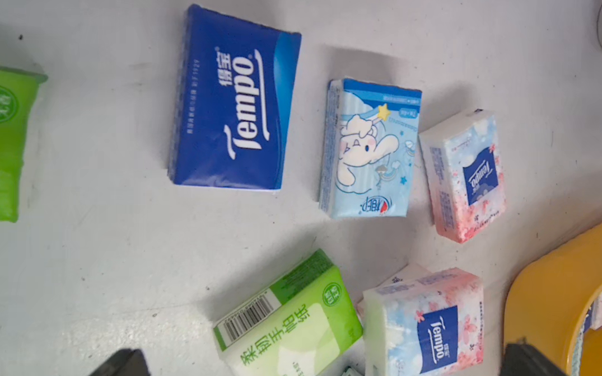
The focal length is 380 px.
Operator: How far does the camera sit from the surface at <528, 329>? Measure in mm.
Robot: 345
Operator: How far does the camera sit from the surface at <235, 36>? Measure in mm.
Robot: 160
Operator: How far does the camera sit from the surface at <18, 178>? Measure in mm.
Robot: 144
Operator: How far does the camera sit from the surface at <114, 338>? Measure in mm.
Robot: 187
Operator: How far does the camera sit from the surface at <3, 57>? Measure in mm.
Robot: 136
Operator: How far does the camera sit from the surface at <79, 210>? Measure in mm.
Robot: 164
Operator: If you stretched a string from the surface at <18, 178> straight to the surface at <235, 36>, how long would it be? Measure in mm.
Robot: 98
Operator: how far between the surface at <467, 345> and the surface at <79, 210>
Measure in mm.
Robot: 239
